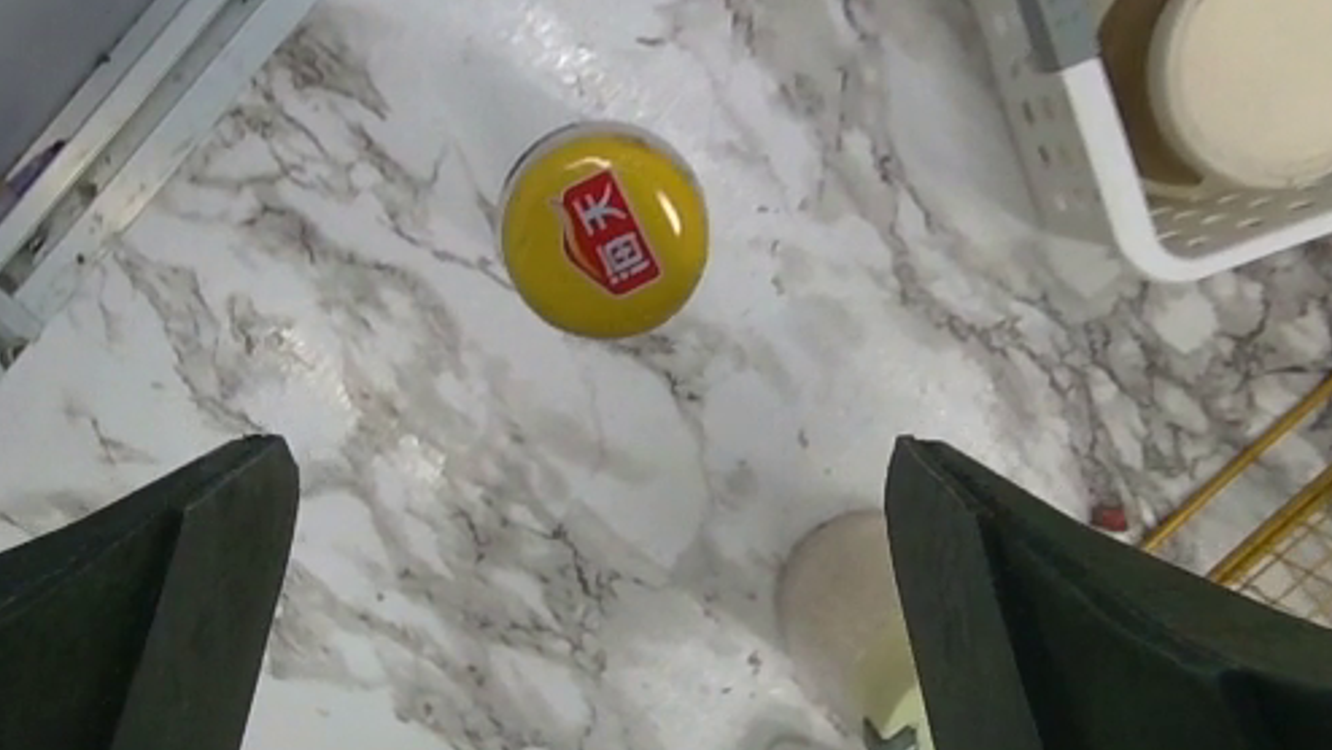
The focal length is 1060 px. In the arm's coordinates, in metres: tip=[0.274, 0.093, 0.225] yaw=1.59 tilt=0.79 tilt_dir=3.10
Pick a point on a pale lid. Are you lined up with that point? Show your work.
Pale lid: at (1279, 52)
Going straight down, the gripper lands at: (580, 331)
Error right in the image ≈ 0.180 m
Error up in the image ≈ 0.079 m
Image right, in the arm's axes = (cos(yaw), sin(yaw)) = (cos(1.59), sin(1.59)) = (-0.019, 1.000)
Image up, in the arm's axes = (-sin(yaw), cos(yaw)) = (-1.000, -0.019)
Move = error right * image right + error up * image up = 0.180 * (-0.019, 1.000) + 0.079 * (-1.000, -0.019) = (-0.082, 0.178) m
Goal = tip + move = (0.274, 0.093) + (-0.082, 0.178) = (0.192, 0.271) m
Length of the move = sqrt((-0.082)^2 + 0.178^2) = 0.196 m
Lined up (within 0.02 m)? 0.196 >= 0.02, so no
